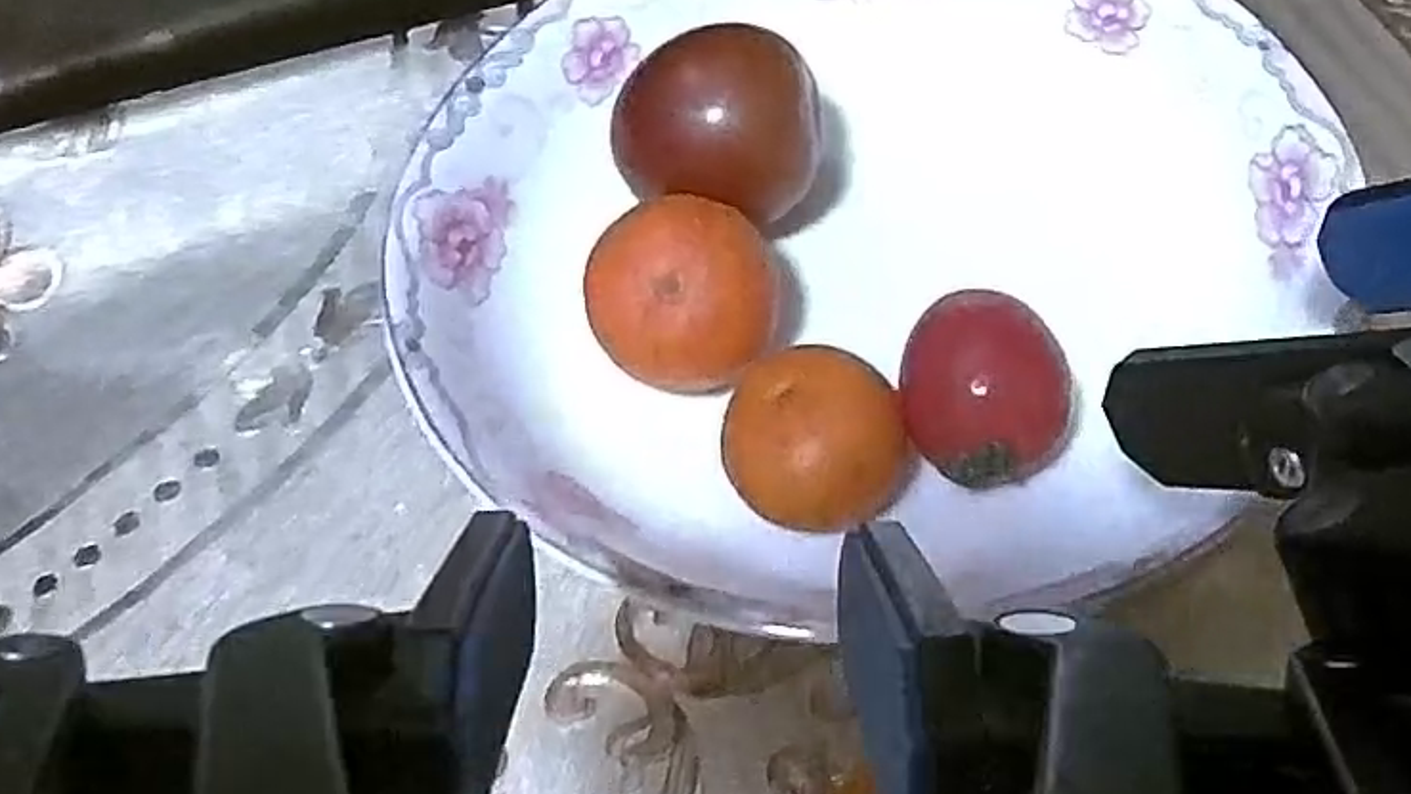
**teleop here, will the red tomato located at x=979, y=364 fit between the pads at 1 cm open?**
Nope

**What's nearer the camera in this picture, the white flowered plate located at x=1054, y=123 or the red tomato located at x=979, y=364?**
The red tomato

